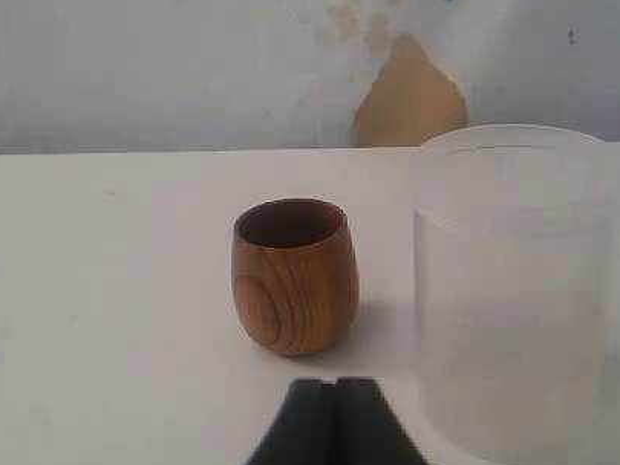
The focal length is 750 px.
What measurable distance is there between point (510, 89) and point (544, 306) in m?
0.414

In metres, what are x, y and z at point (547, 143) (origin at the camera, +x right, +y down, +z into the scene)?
(0.109, -0.041, 0.344)

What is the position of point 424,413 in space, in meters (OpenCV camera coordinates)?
(0.060, 0.095, 0.398)

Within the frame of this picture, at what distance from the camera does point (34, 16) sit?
27.15 inches

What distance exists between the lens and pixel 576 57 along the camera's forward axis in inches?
26.44

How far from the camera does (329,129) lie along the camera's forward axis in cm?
73.9

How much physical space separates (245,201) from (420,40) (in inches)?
8.50

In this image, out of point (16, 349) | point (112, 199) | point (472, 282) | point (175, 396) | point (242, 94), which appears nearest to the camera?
point (472, 282)

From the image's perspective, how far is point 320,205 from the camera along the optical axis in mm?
436

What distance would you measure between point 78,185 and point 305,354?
0.328 meters

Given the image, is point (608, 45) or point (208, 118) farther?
point (208, 118)

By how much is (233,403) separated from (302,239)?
0.343ft

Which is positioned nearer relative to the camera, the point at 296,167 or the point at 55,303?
the point at 55,303

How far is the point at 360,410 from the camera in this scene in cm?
10.5

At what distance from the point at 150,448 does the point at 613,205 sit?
254 millimetres

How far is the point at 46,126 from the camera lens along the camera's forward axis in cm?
76.4

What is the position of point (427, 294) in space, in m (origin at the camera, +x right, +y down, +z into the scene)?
(0.055, 0.029, 0.349)

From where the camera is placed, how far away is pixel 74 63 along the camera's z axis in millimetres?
716

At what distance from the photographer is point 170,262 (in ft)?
1.800

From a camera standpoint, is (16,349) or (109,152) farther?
(109,152)

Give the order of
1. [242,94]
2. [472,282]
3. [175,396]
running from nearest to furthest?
[472,282] → [175,396] → [242,94]

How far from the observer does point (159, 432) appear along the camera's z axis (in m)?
0.403

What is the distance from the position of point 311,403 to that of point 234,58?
62.7 centimetres
